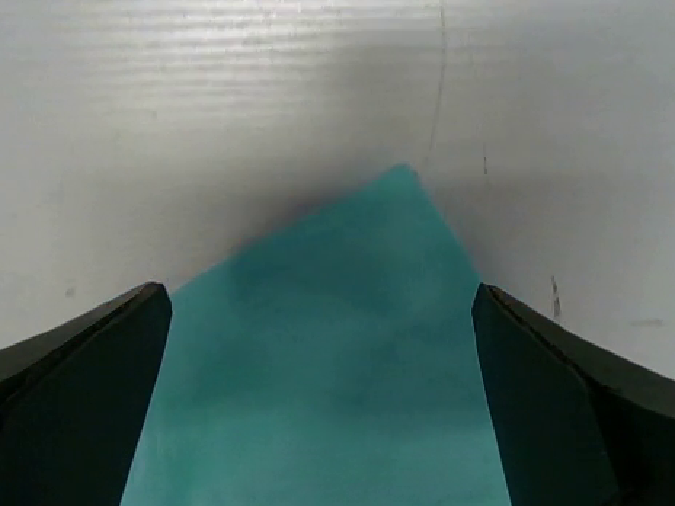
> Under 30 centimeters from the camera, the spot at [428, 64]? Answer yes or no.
yes
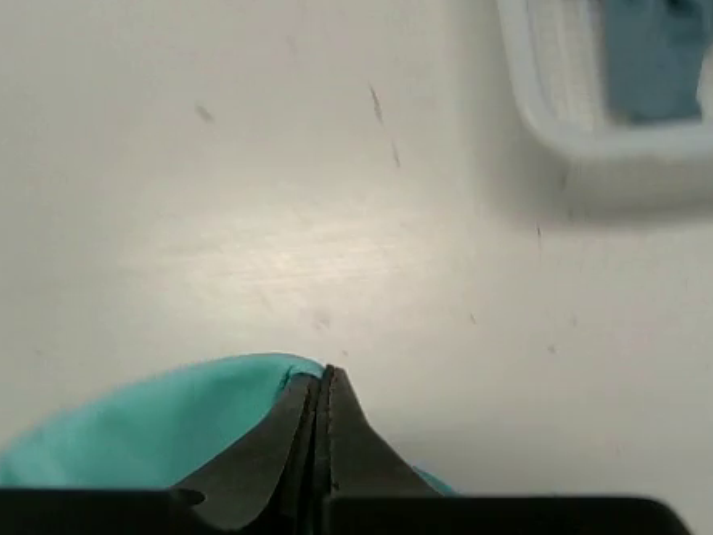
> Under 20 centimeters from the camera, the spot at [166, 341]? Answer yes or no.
no
